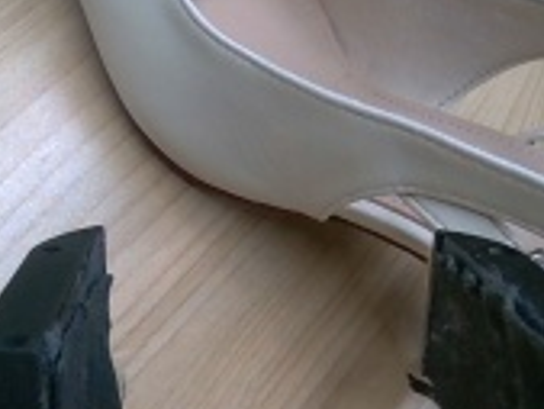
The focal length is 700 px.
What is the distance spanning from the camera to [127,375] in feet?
0.517

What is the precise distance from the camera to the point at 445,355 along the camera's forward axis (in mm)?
102

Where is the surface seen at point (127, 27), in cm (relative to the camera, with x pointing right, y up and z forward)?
(-3.5, 4.3, 17.1)

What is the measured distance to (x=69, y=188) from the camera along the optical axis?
17.0 centimetres

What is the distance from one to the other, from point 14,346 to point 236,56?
0.325 feet

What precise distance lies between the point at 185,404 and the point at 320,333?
4.4 cm

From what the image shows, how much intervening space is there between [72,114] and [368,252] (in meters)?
0.092

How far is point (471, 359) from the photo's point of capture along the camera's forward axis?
94 mm

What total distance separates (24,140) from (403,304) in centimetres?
11.5

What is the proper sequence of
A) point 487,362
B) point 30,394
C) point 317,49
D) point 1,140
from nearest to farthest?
point 30,394 < point 487,362 < point 1,140 < point 317,49

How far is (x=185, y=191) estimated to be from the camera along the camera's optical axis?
0.185m

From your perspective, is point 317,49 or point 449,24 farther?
point 317,49

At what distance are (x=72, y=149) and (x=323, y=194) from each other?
0.065m

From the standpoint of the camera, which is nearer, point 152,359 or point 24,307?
point 24,307

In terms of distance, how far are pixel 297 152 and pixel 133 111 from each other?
4.9 cm

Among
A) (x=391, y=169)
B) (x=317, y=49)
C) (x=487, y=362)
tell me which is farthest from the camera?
(x=317, y=49)

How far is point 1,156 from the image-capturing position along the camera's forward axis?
0.164 meters

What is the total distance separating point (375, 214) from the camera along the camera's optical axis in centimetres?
16.1

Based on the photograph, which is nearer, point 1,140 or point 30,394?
point 30,394

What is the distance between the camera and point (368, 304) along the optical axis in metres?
0.199

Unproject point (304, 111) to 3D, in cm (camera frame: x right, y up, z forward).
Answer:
(0.6, 1.9, 15.0)

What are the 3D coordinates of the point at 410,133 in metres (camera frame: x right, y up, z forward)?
(0.026, 0.013, 0.138)

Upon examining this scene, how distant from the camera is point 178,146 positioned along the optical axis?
0.577 feet
